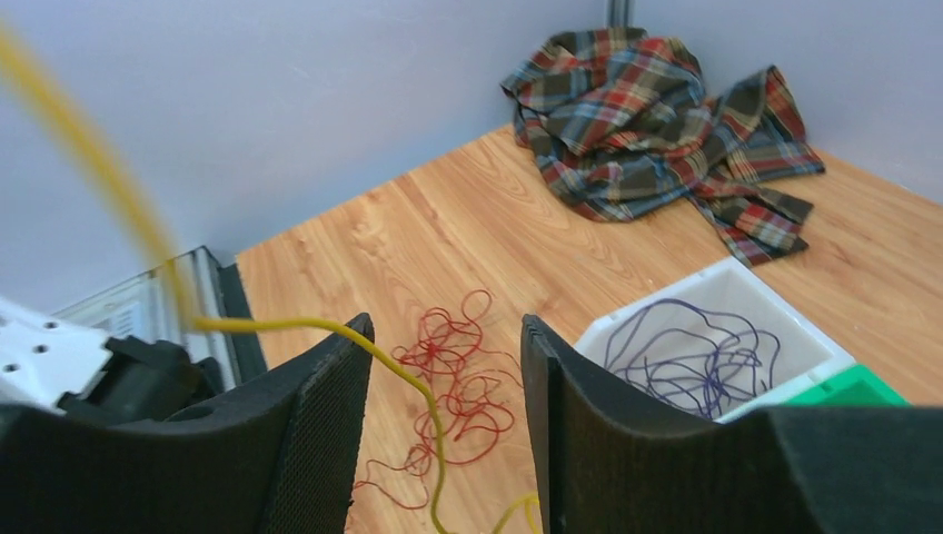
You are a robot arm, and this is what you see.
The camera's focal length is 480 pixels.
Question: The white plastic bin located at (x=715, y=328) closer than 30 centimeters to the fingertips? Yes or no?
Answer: No.

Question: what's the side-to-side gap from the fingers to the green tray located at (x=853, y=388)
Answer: 10.8 inches right.

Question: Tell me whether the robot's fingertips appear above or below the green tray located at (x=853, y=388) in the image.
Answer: Above.

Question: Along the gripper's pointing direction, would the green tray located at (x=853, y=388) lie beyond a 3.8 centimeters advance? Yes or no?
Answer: Yes.

